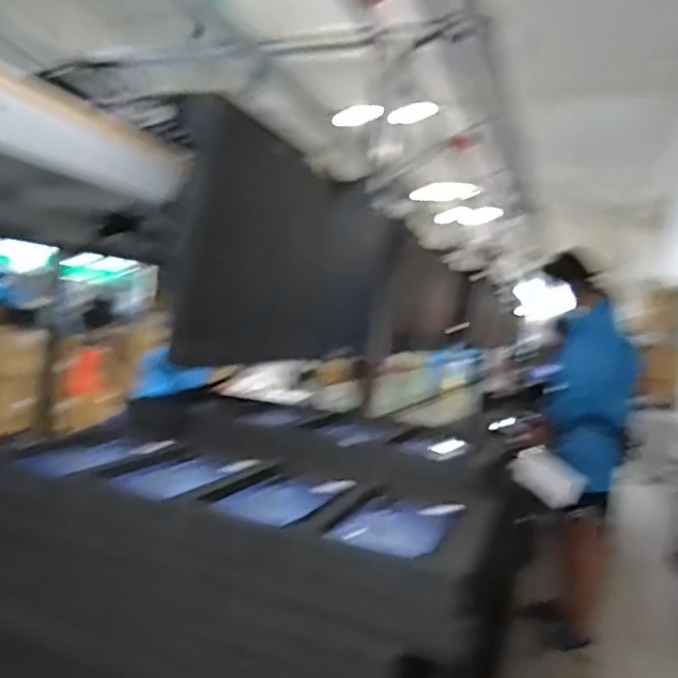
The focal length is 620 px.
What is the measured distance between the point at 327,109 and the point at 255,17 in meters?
0.27

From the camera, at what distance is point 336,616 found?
0.50 m

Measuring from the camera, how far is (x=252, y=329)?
1.05m

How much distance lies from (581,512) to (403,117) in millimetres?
1804

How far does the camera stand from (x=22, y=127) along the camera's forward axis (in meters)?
0.67

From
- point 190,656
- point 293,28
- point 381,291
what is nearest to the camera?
point 190,656

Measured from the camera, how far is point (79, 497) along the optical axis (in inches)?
22.82

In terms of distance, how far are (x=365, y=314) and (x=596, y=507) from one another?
162.7cm

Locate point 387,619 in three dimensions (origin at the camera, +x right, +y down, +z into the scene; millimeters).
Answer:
(39, 223, 492)

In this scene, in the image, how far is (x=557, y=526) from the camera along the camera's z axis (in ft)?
8.10

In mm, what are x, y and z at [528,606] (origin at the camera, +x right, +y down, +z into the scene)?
(660, 931, 2149)

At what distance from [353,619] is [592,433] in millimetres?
2066

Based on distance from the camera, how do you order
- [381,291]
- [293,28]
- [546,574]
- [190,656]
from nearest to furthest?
1. [190,656]
2. [293,28]
3. [381,291]
4. [546,574]

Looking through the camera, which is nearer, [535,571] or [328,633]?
[328,633]

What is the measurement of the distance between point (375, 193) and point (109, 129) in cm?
83.6

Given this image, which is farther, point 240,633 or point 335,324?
point 335,324

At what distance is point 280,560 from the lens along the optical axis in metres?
0.50

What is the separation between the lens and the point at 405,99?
4.590ft

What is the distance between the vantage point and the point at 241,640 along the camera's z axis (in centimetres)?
49.2

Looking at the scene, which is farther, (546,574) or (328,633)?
(546,574)

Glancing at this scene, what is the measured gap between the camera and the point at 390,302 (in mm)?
1461

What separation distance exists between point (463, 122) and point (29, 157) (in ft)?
4.74

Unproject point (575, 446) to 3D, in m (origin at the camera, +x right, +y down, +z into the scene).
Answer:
(0.892, 0.405, 2.330)
